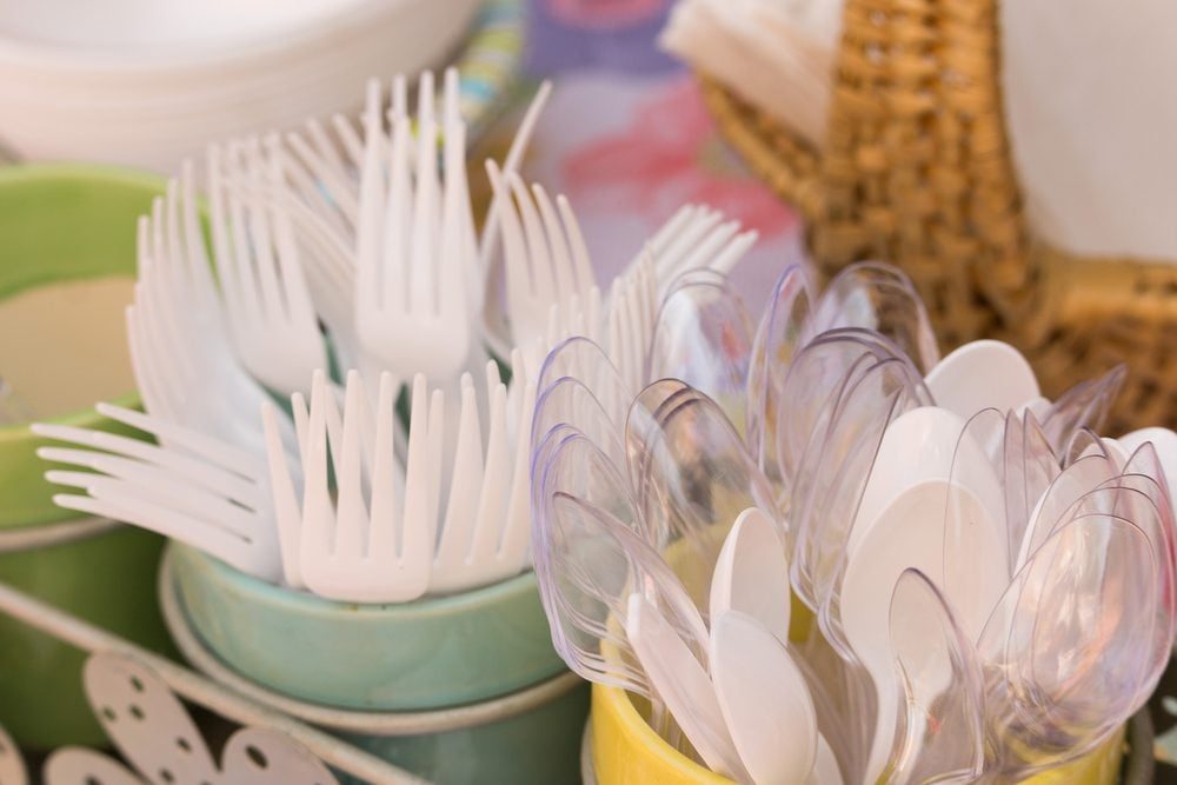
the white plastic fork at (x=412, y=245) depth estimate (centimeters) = 51
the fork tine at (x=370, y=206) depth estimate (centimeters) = 51
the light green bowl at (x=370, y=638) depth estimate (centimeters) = 45
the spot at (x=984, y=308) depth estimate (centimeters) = 56
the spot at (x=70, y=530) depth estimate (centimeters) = 51
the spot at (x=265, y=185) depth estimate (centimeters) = 52
